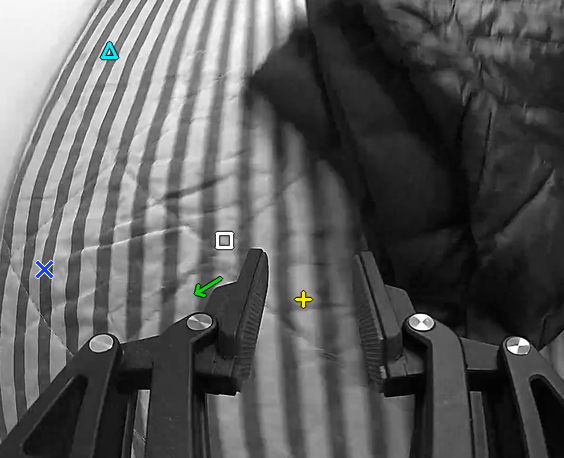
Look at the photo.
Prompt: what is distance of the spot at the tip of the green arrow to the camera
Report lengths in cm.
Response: about 18.0 centimetres

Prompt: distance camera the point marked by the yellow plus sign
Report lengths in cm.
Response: about 18.3 centimetres

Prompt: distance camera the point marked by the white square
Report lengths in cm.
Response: about 19.1 centimetres

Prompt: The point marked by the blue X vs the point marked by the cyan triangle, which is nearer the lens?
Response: the point marked by the blue X

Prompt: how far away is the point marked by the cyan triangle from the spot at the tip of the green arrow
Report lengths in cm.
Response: about 24.8 centimetres

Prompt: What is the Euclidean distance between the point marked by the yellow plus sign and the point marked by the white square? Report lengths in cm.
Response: about 5.6 centimetres

